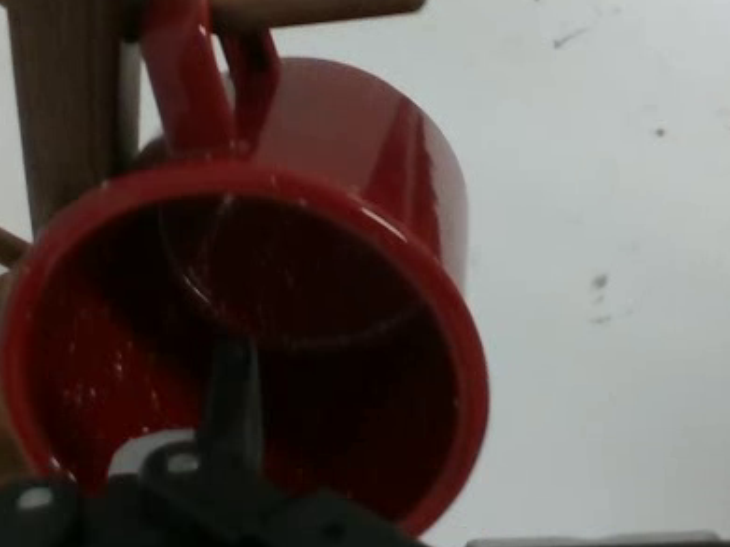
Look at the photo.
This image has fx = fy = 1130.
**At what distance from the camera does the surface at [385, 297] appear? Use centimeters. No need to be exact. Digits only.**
28

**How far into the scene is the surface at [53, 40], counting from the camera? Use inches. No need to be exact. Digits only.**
8

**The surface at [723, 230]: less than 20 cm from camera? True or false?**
False.

